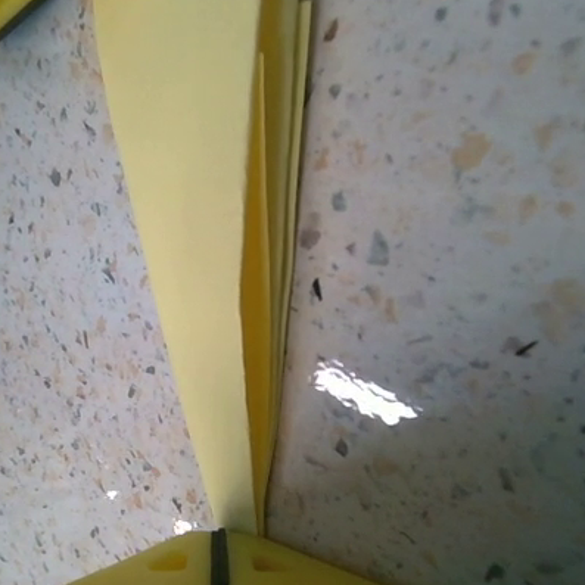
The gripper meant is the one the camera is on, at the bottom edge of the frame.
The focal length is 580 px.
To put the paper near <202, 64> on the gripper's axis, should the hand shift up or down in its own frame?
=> up
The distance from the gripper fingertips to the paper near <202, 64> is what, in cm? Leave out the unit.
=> 7.4
